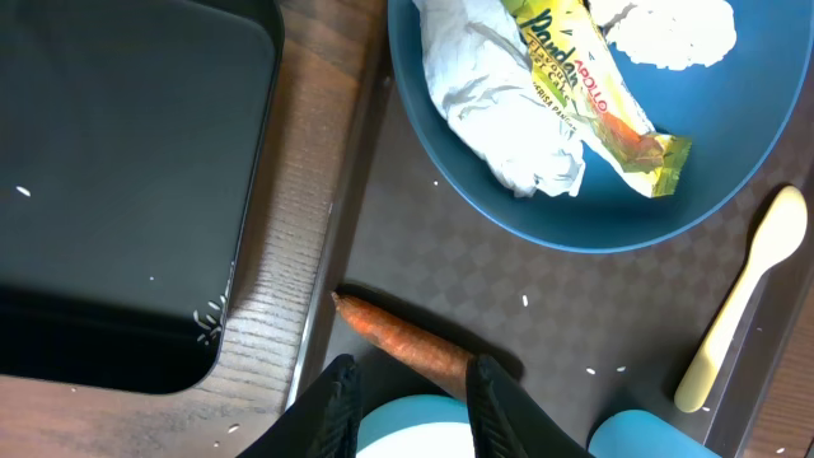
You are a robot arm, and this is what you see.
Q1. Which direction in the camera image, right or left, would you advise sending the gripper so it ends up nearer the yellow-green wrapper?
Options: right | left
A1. right

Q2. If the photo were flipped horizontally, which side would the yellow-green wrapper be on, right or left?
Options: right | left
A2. left

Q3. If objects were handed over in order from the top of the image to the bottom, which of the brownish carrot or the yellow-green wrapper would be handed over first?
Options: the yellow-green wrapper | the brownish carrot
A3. the yellow-green wrapper

